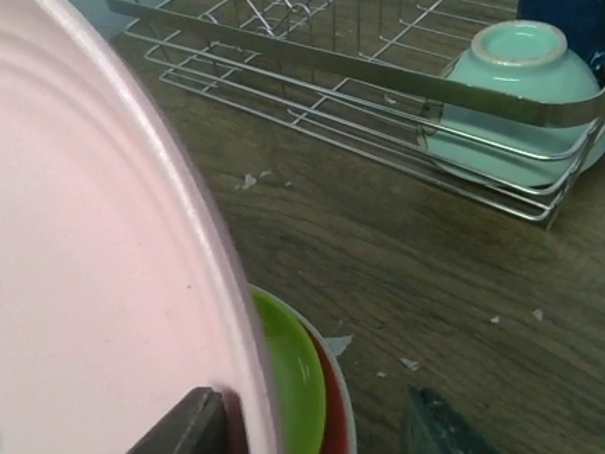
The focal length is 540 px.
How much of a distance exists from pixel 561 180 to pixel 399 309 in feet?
0.368

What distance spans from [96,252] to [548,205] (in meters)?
0.289

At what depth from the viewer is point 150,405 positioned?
0.401 feet

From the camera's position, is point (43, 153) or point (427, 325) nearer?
point (43, 153)

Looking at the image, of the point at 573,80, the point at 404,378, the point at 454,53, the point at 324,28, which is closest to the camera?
the point at 404,378

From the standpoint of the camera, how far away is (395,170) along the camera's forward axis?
0.394 meters

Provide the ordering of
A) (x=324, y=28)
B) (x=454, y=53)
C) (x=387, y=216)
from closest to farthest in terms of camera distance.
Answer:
(x=387, y=216), (x=454, y=53), (x=324, y=28)

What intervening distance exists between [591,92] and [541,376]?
0.539 feet

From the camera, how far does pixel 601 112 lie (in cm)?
24.0

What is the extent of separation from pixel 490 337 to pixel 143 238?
223mm

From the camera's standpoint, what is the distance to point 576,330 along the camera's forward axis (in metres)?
0.283

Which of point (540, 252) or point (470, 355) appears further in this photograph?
point (540, 252)

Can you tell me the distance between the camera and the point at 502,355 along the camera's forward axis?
282 millimetres

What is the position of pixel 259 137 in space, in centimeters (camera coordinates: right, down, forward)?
(-3.6, -7.5, 45.7)

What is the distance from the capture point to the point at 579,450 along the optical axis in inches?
9.58

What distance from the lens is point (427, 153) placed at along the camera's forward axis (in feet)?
1.118

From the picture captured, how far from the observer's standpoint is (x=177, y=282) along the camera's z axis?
0.118 metres

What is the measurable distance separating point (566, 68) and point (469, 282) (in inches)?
5.25

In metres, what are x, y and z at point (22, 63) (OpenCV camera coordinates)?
(-0.065, -0.038, 0.126)

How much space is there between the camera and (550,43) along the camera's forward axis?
0.312m

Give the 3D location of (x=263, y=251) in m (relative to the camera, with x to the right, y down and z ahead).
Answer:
(-0.026, 0.016, 0.367)

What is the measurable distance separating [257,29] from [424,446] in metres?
0.574

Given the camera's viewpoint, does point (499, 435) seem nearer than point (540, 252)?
Yes
